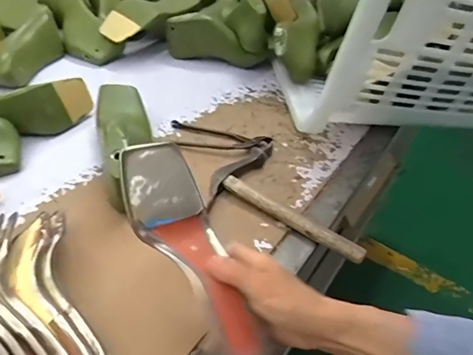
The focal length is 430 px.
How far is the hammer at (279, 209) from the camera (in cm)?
60.4
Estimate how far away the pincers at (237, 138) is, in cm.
70.1
